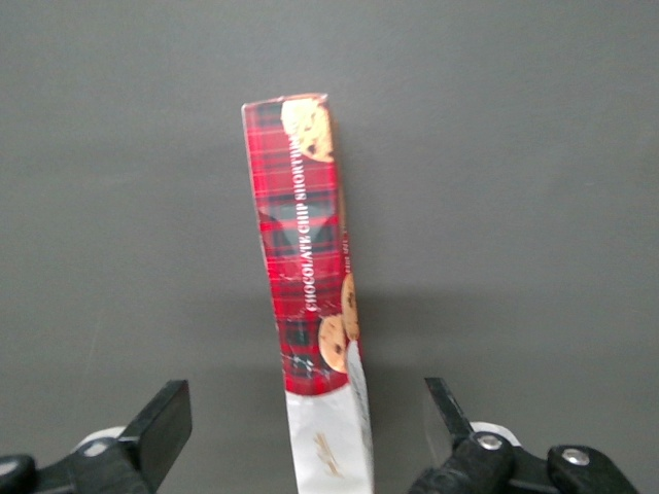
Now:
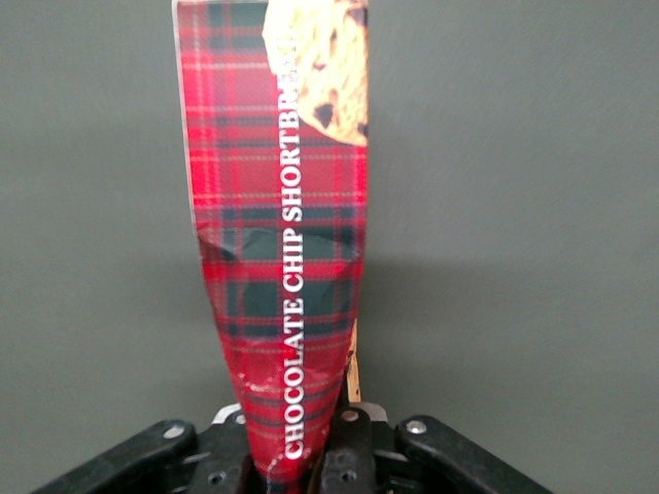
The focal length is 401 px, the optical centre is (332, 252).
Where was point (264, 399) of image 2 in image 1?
moved
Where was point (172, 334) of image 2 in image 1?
[221, 280]
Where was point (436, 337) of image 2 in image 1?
[396, 268]
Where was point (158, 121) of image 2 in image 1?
[205, 140]
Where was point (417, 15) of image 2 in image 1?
[362, 60]
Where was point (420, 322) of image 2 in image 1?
[385, 258]
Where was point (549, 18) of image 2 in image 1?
[445, 54]
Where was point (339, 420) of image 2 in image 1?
on the gripper
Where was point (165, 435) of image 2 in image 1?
on the gripper
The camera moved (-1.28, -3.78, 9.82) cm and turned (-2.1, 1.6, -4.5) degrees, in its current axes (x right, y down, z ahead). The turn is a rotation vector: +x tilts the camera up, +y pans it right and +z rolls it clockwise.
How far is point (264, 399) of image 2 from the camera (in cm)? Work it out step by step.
Same point in image 1: it moved, so can't triangulate
Estimated depth ≈ 7.7 cm
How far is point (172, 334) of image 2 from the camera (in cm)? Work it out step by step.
Same point in image 1: (221, 280)
Lens distortion: small
Corrected for the turn = (221, 280) rotated by (2.1, -1.6, 4.5) degrees = (208, 256)
Parallax in y = 256 - 334 = -78 px
Pixels from centre = 256 - 252 = 4 px
Depth = (focal length * move down - pixels from centre * move ahead) / parallax = (401 * (-3.78) - 4 * 9.82) / (-78) = (-1515.78 - 39.28) / (-78) = -1555.06 / (-78) = 19.9 cm
